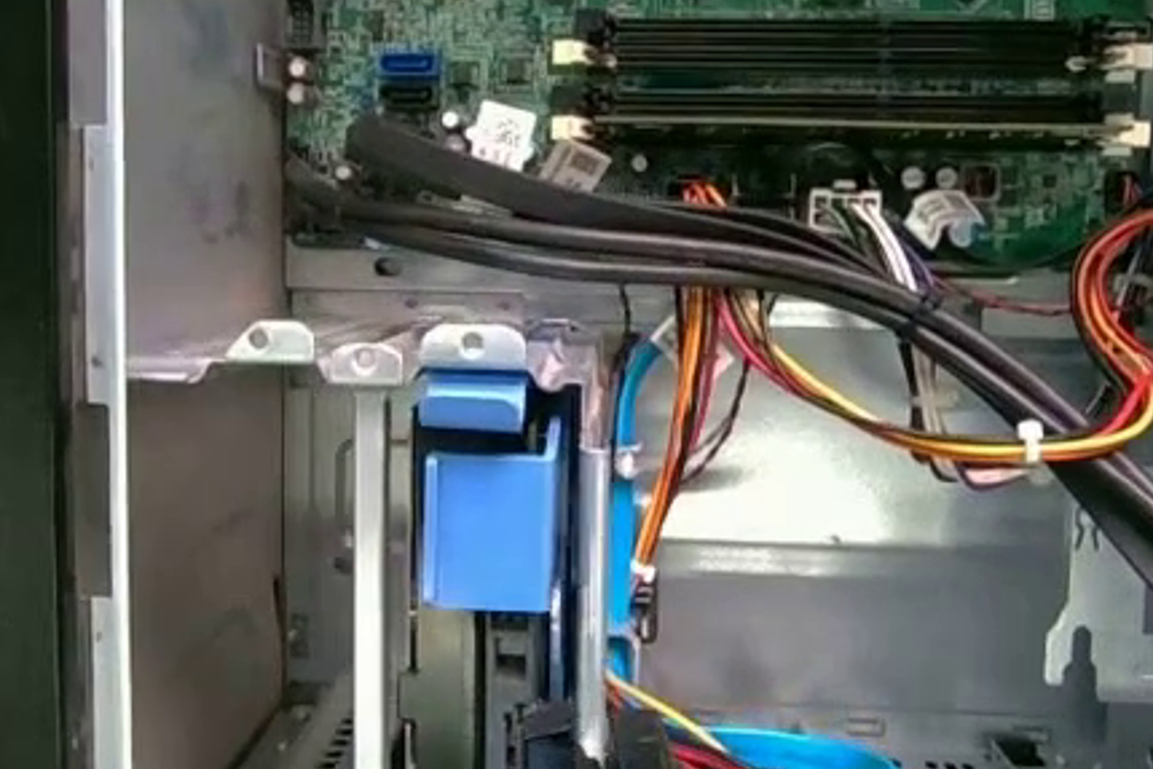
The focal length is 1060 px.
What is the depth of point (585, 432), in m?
0.188
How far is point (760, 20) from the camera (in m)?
0.296
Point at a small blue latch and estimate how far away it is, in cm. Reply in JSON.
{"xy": [489, 499], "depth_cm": 17.6}
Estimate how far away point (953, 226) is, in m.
0.293
